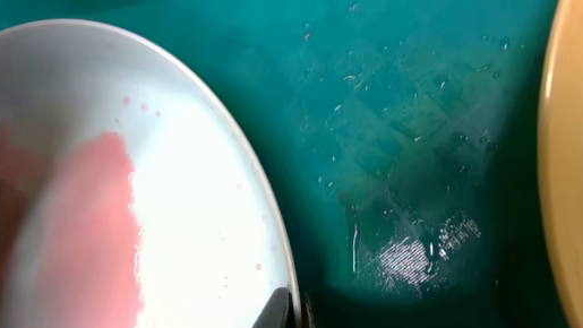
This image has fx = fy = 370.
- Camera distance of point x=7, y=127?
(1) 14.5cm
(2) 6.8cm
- (1)
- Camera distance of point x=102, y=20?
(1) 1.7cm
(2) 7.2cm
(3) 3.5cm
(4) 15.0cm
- (4)
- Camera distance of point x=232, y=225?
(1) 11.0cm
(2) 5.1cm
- (1)
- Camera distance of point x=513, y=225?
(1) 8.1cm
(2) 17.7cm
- (1)
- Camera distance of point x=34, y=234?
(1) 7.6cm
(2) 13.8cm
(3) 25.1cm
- (2)
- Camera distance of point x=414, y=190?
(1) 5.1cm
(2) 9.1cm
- (2)
